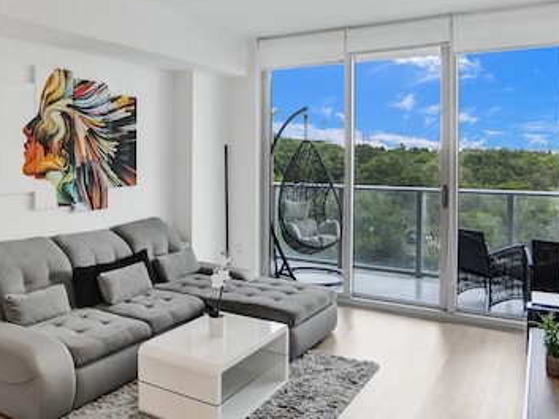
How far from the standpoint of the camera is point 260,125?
5.55 m

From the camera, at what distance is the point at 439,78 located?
4.73 m

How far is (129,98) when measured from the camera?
458 cm

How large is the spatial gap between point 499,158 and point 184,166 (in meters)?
2.93

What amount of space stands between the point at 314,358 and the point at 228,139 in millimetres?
2702

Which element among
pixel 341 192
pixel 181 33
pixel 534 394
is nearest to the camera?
pixel 534 394

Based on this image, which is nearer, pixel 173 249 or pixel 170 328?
pixel 170 328

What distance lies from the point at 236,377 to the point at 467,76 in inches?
129

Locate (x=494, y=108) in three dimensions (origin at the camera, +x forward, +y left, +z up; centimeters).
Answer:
(457, -186, 89)

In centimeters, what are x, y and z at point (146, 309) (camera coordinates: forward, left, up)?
(362, 93, -68)

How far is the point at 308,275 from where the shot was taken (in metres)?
5.62

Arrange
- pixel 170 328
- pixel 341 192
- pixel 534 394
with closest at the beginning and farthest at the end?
pixel 534 394
pixel 170 328
pixel 341 192

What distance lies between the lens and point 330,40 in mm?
5035

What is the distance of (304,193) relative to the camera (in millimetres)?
5492

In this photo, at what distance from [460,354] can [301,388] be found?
139cm

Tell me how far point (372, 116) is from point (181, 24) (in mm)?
2023

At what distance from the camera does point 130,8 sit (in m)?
3.86

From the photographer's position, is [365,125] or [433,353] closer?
[433,353]

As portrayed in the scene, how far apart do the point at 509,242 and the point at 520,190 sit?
46 cm

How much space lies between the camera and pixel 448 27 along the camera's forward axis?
14.9 ft

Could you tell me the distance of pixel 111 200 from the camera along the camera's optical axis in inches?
178

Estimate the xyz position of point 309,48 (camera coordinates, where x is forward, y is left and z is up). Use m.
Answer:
(5.15, -0.30, 1.64)
